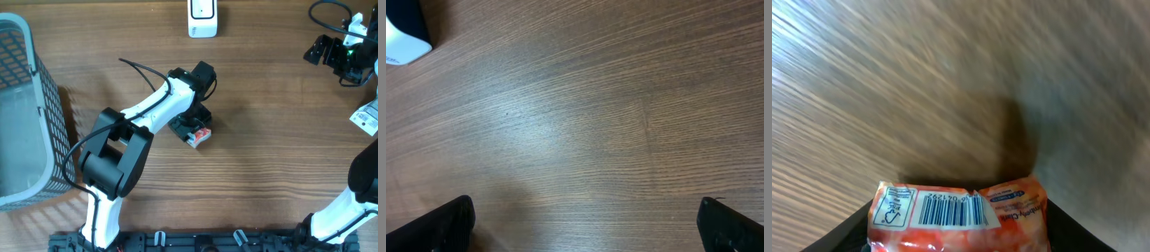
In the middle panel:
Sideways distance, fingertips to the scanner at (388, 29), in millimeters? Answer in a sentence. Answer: The sideways correction needed to align the end effector with the scanner at (388, 29) is 242 millimeters left.
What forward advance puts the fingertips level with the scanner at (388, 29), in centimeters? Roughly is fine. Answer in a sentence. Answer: Measured along the approach axis, the fingertips are short of the scanner at (388, 29) by 23 centimeters.
